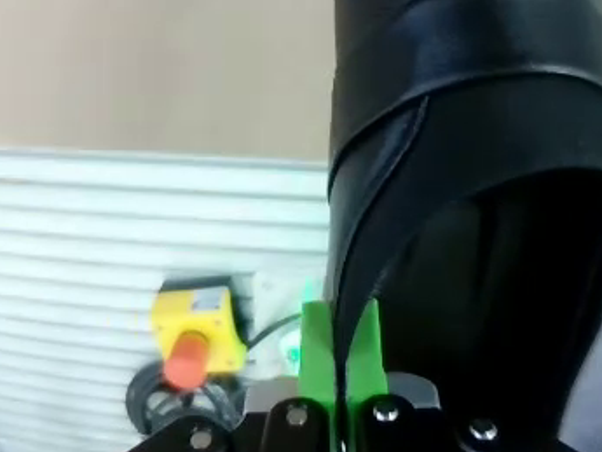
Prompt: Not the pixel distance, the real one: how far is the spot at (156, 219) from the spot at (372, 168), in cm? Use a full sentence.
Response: The actual distance between the spot at (156, 219) and the spot at (372, 168) is close to 49.0 cm.

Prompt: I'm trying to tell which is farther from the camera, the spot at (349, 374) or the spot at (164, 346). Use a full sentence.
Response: Comparing how far the spot at (349, 374) and the spot at (164, 346) are from the camera, the farther is the spot at (164, 346).

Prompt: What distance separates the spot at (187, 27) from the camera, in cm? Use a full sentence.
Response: The distance between the lens and the spot at (187, 27) is 34.1 cm.

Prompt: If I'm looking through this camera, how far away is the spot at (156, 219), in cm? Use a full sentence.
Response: The distance from the camera to the spot at (156, 219) is 58.3 cm.

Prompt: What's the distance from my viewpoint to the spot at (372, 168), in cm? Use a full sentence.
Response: The camera depth at the spot at (372, 168) is 11.6 cm.

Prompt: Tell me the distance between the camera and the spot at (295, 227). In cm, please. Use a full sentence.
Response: The spot at (295, 227) lies at roughly 57.6 cm from the camera.

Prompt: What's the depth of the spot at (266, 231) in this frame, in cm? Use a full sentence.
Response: The distance from the camera to the spot at (266, 231) is 58.1 cm.

